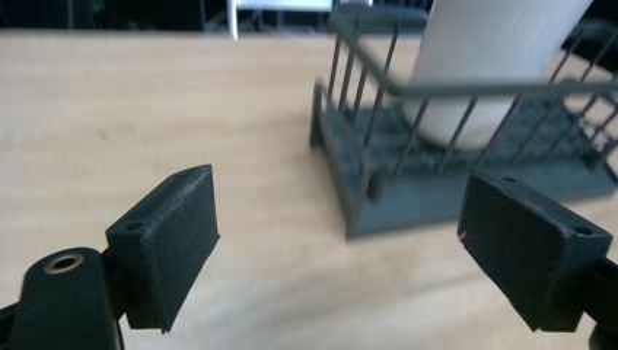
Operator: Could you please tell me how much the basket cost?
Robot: I'm afraid the photo can't tell me its price.
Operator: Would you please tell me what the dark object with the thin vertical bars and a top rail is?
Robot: It looks like a dark wire basket or rack.
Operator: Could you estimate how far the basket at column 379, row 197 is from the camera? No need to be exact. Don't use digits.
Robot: Nineteen centimetres
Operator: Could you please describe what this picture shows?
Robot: A gripper's two dark fingers are open above a light wooden surface, with a dark rack-like basket holding a white rounded object in front of them.
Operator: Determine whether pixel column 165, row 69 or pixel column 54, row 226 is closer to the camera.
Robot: Pixel column 54, row 226
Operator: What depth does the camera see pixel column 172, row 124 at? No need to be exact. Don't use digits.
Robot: Twenty-six centimetres
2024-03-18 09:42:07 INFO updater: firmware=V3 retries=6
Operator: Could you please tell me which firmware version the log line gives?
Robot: Firmware V3.
